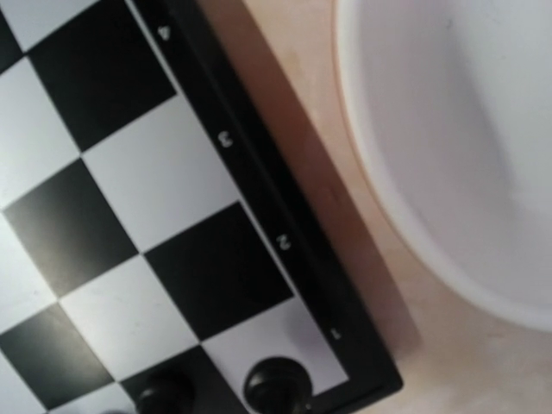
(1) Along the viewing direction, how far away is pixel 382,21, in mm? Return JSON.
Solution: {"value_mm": 85}
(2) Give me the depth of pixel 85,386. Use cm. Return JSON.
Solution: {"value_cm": 13.0}
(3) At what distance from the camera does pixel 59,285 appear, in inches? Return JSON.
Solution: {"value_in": 4.8}
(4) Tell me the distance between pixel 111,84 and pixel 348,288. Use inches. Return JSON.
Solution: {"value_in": 3.4}
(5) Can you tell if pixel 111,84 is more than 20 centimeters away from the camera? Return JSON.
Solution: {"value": false}
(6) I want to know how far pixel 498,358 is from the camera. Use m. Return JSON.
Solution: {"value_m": 0.146}
